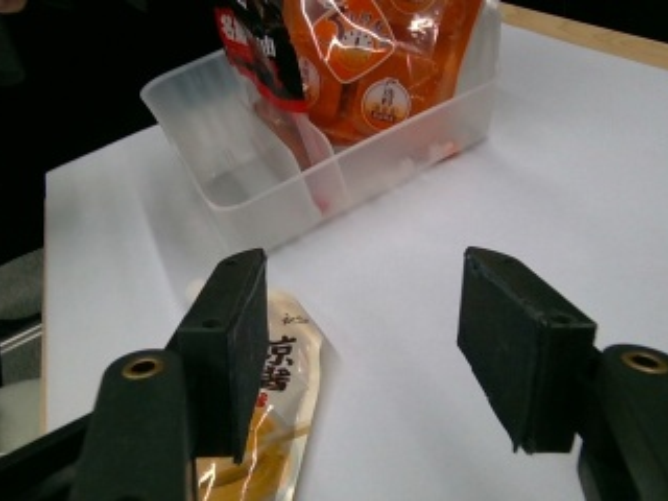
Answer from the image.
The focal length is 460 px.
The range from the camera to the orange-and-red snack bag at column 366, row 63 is 0.322 meters.
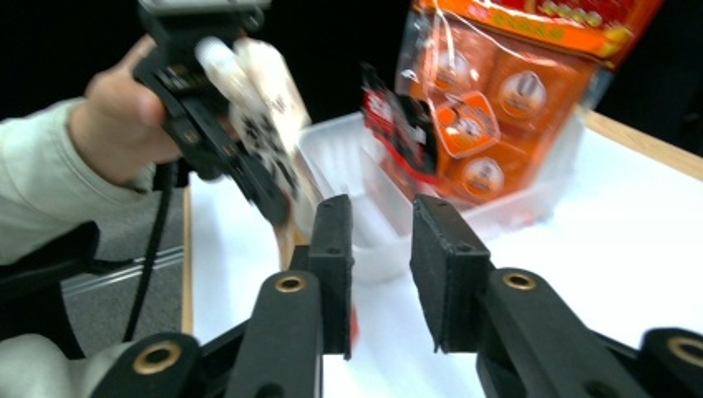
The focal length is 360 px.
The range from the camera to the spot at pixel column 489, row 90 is 0.321 meters.
